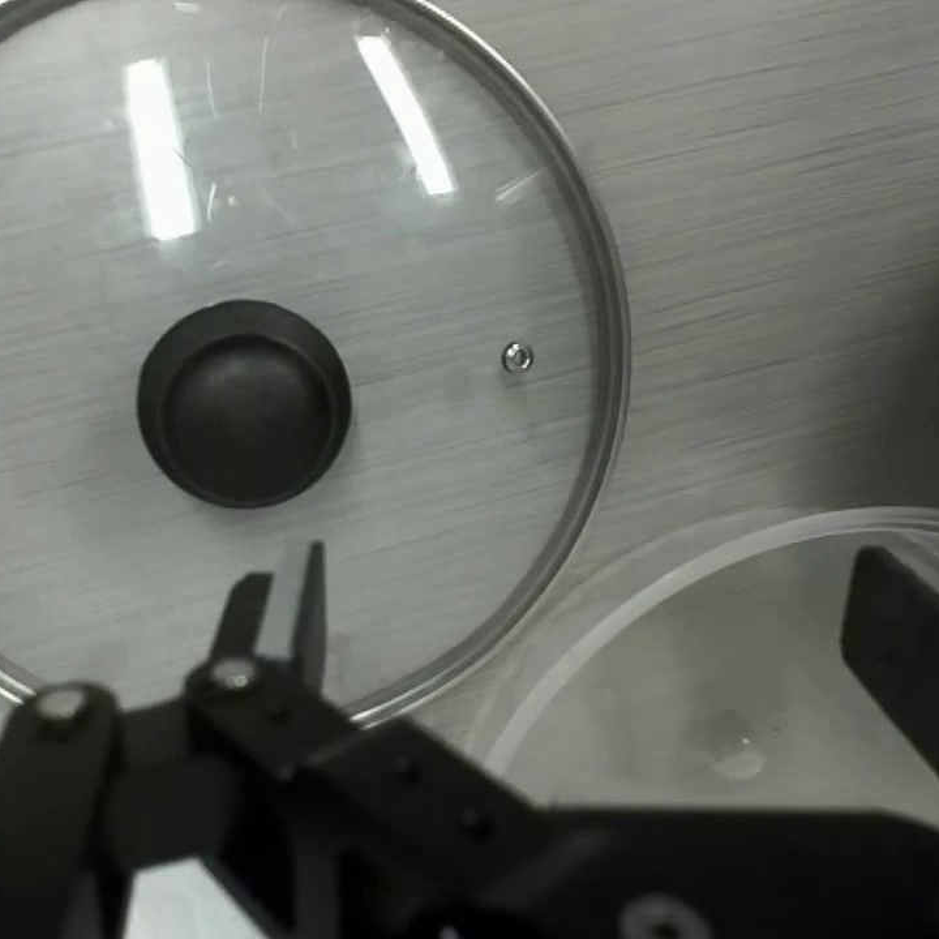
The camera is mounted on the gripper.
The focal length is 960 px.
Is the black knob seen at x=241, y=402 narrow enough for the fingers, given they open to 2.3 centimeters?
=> Nope
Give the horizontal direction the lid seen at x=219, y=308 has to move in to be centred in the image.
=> right
